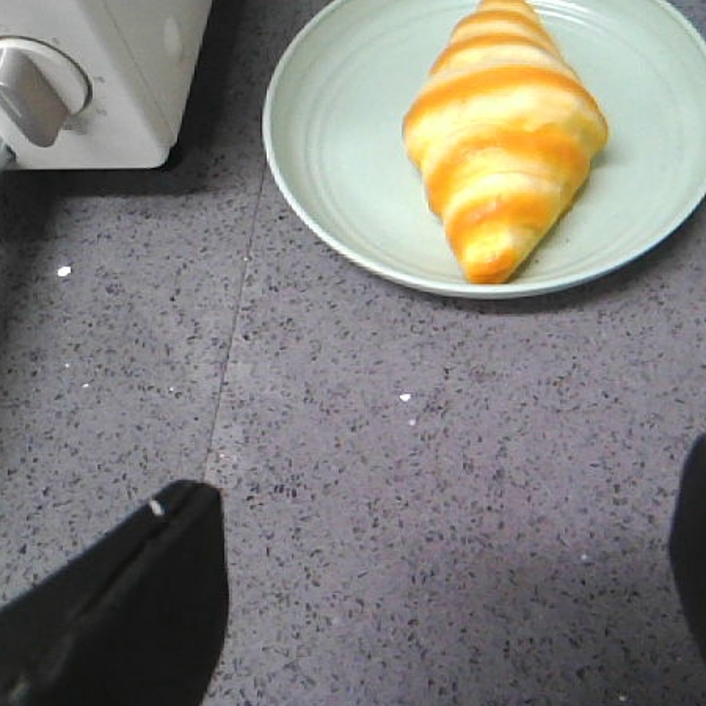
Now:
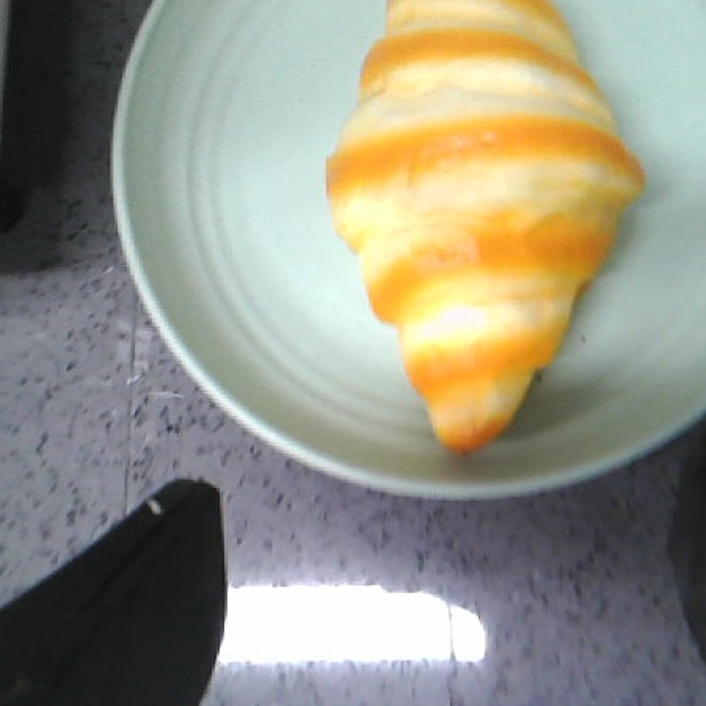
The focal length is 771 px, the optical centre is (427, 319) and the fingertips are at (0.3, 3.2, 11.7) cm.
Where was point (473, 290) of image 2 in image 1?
[498, 165]
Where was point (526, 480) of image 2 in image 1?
[528, 285]
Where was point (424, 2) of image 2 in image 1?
[475, 25]
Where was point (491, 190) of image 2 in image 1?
[513, 103]
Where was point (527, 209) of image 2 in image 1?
[535, 117]
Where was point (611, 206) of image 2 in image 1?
[587, 134]
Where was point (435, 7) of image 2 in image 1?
[482, 26]
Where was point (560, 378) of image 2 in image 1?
[552, 262]
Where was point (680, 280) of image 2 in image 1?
[632, 205]
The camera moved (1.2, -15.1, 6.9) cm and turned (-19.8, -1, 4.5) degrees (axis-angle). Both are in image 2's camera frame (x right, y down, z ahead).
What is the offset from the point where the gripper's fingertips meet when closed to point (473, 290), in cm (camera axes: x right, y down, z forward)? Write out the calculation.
In image 1: (498, 165)
Lens distortion: small
With the camera's turn undone = (498, 165) rotated by (19.8, 1, -4.5) degrees = (497, -153)
Disparity in y = -153 - 290 = -443 px
Pixels from centre = -153 - 319 = -472 px
Depth = (focal length · move down - pixels from centre · move ahead) / disparity = (771 · (-15.1) - (-472) · 6.9) / (-443) = (-11642.1 - (-3256.8)) / (-443) = -8385.3 / (-443) = 18.9 cm
Right of the camera = (x - centre x) · depth / focal length = (473 - 427) · 18.9 / 771 = 1.1 cm
Down from the camera = (y - centre y) · depth / focal length = (290 - 319) · 18.9 / 771 = -0.7 cm
From the fingertips = (right, down, depth) - fingertips = (1.1, -0.7, 18.9) - (0.3, 3.2, 11.7) = (0.8, -3.9, 7.2) cm
Would closing now pinch that exact spot? no
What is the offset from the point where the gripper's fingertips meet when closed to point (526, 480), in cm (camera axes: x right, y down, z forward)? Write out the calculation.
In image 1: (528, 285)
Lens distortion: small
With the camera's turn undone = (528, 285) rotated by (19.8, 1, -4.5) degrees = (536, -7)
Disparity in y = -7 - 480 = -487 px
Pixels from centre = -7 - 319 = -326 px
Depth = (focal length · move down - pixels from centre · move ahead) / disparity = (771 · (-15.1) - (-326) · 6.9) / (-487) = (-11642.1 - (-2249.4)) / (-487) = -9392.7 / (-487) = 19.3 cm
Right of the camera = (x - centre x) · depth / focal length = (526 - 427) · 19.3 / 771 = 2.5 cm
Down from the camera = (y - centre y) · depth / focal length = (480 - 319) · 19.3 / 771 = 4.0 cm
From the fingertips = (right, down, depth) - fingertips = (2.5, 4.0, 19.3) - (0.3, 3.2, 11.7) = (2.2, 0.8, 7.6) cm
Would closing now pinch that exact spot? no
